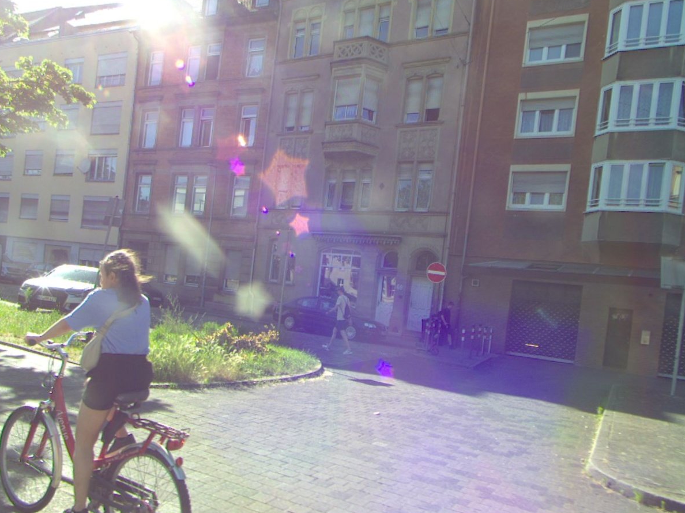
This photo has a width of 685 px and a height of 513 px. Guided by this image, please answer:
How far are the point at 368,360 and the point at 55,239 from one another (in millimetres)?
27239

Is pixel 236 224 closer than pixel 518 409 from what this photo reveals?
No

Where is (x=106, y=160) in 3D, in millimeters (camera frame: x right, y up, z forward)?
(-14229, 5553, 34320)

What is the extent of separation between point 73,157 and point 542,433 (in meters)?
34.2

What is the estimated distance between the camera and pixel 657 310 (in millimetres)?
19866

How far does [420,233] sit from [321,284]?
10.0 metres

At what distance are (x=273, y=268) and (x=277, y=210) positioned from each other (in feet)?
9.29

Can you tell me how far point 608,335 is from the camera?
20653mm

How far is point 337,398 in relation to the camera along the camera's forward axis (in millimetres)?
8903

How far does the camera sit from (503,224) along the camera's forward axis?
73.8ft

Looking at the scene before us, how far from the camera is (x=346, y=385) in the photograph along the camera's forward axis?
1045 cm

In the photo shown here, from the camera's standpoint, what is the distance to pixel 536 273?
20193mm

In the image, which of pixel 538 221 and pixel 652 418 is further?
pixel 538 221

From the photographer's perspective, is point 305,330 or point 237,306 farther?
point 237,306

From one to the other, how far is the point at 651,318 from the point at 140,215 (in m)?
25.4

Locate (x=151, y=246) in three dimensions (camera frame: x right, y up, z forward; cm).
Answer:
(-1065, 56, 3145)

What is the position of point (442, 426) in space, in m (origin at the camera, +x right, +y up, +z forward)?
(1.36, -2.24, 7.66)

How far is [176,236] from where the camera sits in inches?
1208

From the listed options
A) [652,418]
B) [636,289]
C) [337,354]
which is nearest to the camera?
[652,418]

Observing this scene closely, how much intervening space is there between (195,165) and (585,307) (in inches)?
800

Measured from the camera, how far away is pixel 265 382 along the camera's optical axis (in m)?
9.24

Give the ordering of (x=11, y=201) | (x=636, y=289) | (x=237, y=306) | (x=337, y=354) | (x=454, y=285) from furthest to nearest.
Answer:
(x=11, y=201)
(x=237, y=306)
(x=454, y=285)
(x=636, y=289)
(x=337, y=354)

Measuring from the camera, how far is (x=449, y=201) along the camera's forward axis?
23629 millimetres
